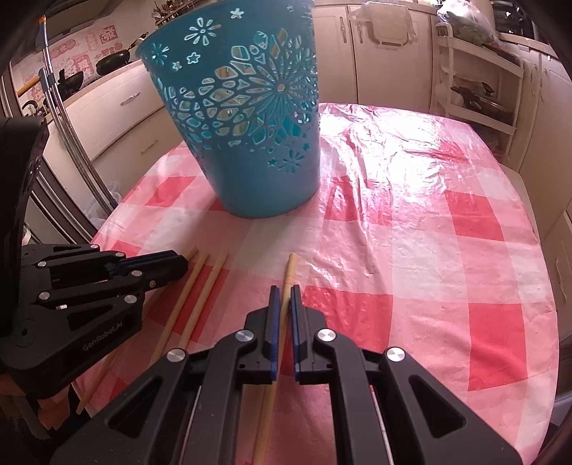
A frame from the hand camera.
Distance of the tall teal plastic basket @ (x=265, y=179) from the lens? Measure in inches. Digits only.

5.8

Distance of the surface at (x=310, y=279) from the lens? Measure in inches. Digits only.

5.3

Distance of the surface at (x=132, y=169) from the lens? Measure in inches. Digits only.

38.5

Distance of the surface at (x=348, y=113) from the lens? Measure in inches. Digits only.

11.5

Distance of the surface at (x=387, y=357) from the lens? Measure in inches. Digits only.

2.4

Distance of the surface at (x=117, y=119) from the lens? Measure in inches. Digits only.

29.8

